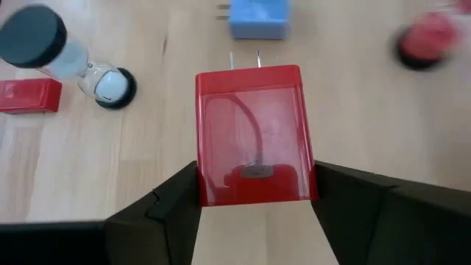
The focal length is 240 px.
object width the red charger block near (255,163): 4.3 centimeters
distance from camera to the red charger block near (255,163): 9.1 centimeters
